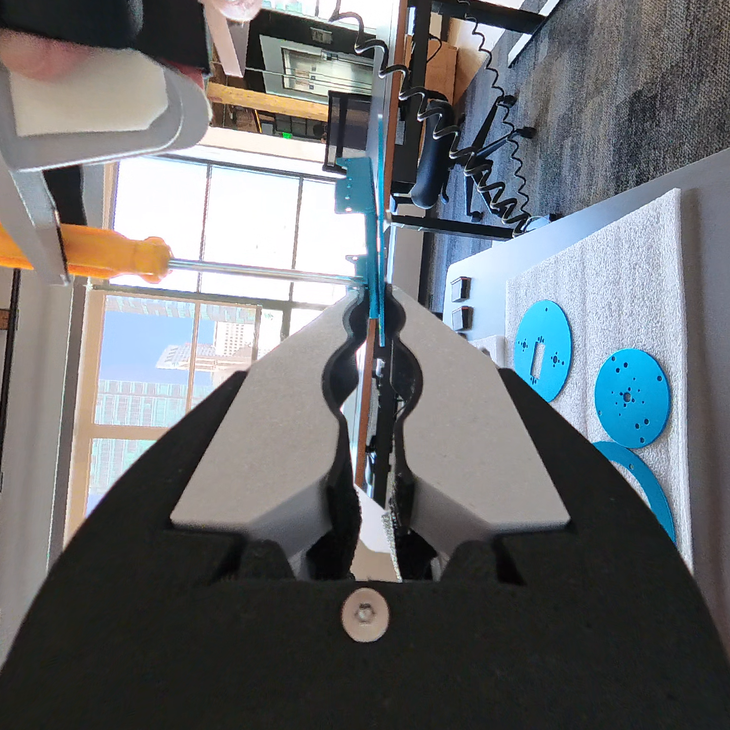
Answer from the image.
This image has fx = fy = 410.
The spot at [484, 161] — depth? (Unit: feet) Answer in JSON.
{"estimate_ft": 7.0}
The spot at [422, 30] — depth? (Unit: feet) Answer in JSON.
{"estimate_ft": 4.8}
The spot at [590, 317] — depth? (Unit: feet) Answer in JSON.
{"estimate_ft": 1.3}
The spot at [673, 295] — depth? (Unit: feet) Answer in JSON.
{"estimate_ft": 1.0}
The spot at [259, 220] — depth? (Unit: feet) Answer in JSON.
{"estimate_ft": 12.0}
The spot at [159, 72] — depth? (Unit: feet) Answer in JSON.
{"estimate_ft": 0.4}
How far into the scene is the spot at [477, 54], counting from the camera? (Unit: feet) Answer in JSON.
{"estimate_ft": 8.6}
